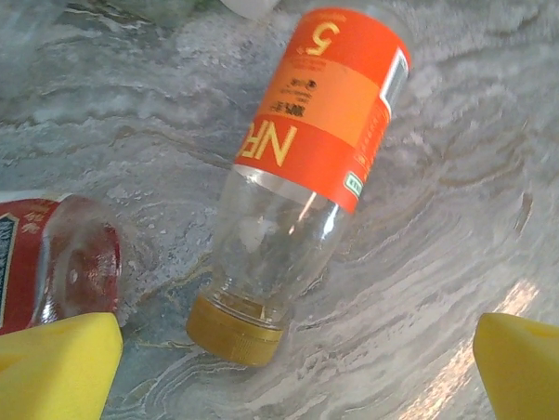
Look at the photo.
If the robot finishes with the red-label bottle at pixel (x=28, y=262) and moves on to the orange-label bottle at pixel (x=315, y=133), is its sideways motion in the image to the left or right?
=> right
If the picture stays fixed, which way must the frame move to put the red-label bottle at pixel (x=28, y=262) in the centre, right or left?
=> left
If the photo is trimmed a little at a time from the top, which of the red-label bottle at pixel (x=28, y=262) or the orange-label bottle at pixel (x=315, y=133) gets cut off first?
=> the orange-label bottle
